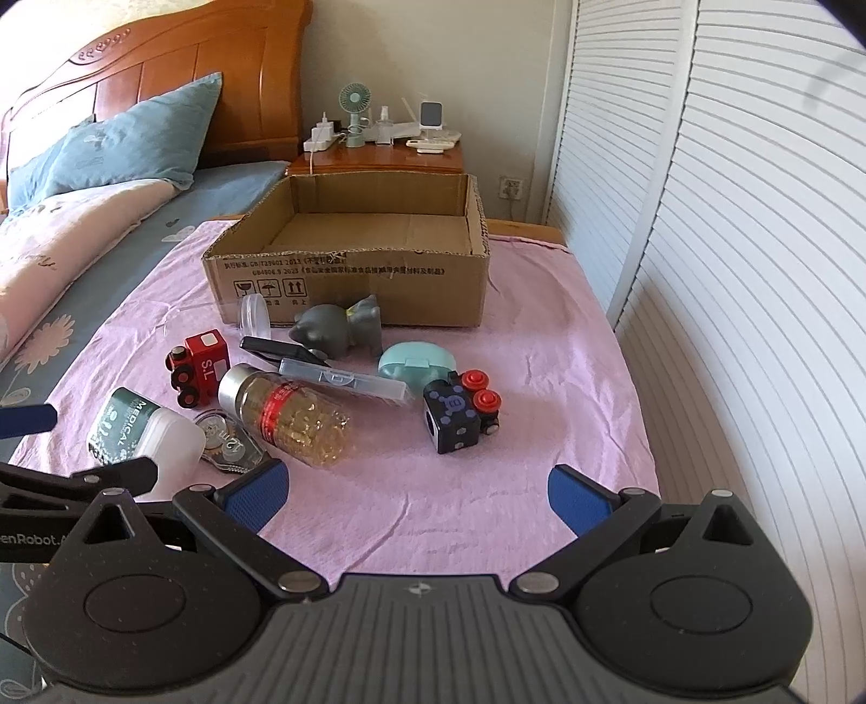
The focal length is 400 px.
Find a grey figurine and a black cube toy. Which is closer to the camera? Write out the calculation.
Grey figurine: at (326, 331), depth ≈ 30.1 cm
Black cube toy: at (461, 409), depth ≈ 26.1 cm
Depths: 26.1 < 30.1
Closer to the camera: black cube toy
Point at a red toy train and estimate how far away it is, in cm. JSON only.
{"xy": [196, 365], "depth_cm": 26.5}
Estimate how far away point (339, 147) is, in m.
1.07
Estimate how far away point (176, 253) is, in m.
0.48
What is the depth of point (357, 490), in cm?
24.6
